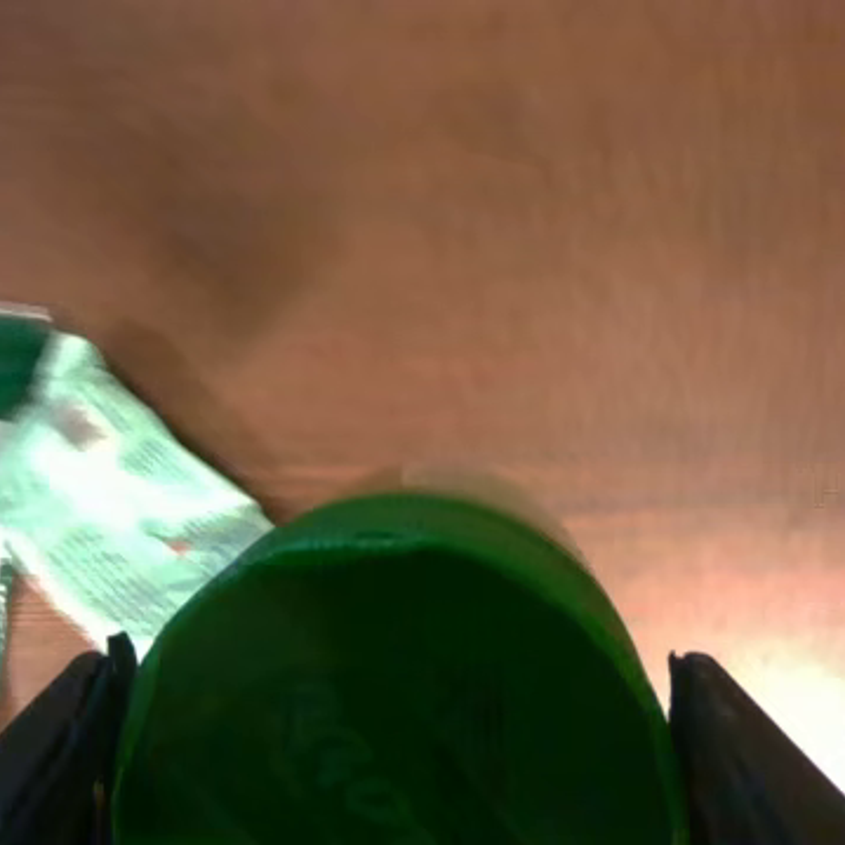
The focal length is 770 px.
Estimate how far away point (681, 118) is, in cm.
27.8
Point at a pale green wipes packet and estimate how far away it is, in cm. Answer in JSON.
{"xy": [118, 514], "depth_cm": 26.4}
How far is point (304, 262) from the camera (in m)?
0.29
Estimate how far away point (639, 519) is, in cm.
28.8
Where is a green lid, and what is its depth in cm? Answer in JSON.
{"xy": [396, 697], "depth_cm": 8.1}
